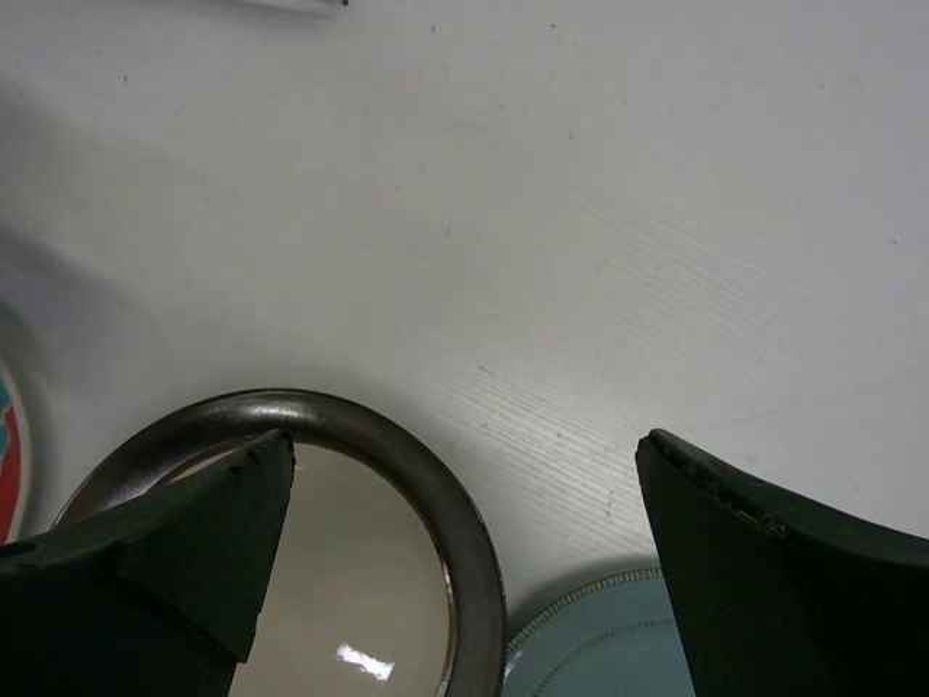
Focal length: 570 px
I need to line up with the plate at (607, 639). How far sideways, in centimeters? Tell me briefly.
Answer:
Something like 7.3 centimetres right.
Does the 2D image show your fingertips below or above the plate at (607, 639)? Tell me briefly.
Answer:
The fingertips appear above the plate at (607, 639) in the 2D image.
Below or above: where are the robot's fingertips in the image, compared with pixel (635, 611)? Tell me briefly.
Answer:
The robot's fingertips appear above pixel (635, 611) in the image.
